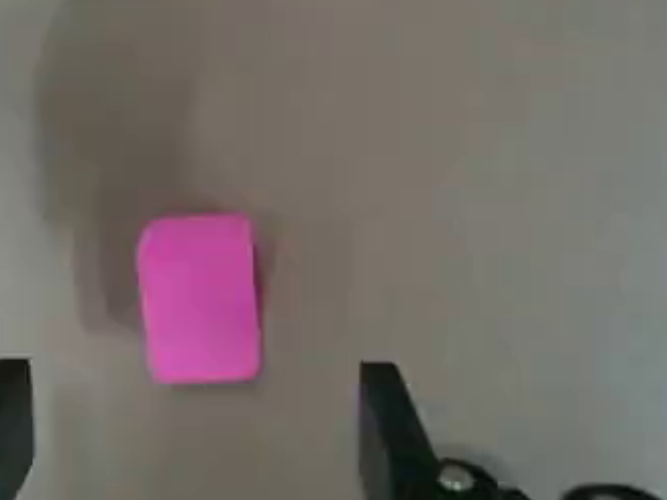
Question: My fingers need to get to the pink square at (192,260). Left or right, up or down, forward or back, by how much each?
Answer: Left 0.1 cm, up 2.4 cm and forward 0.8 cm

